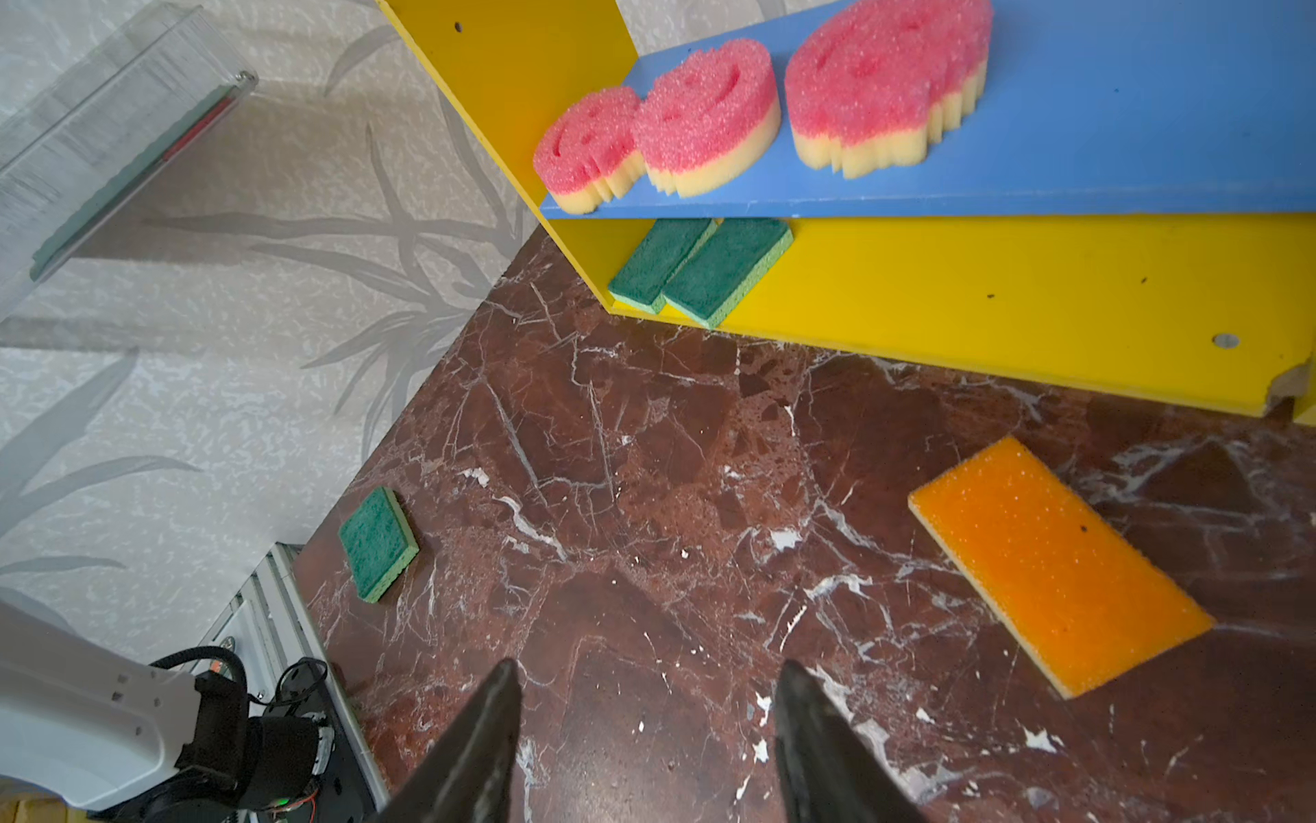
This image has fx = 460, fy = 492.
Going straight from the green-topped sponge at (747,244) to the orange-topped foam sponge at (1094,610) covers 0.344 m.
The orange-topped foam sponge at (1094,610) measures 0.072 m across.
